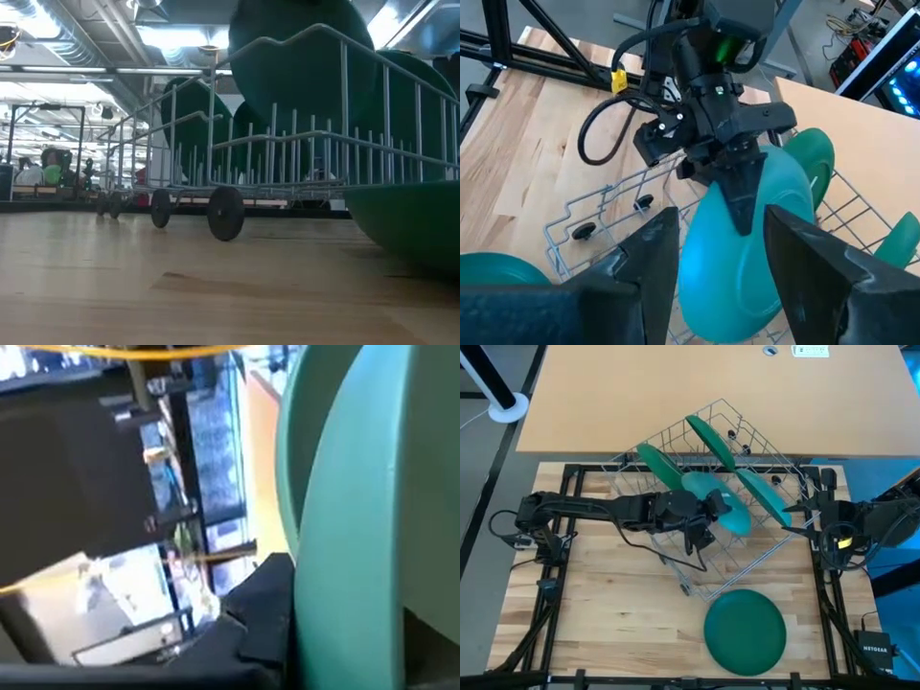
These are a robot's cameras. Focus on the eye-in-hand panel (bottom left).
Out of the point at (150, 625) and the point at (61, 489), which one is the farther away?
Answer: the point at (150, 625)
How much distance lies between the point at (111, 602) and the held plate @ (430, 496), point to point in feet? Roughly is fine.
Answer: about 13 feet
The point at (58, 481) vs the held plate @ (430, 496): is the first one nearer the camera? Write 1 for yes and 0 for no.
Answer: 0
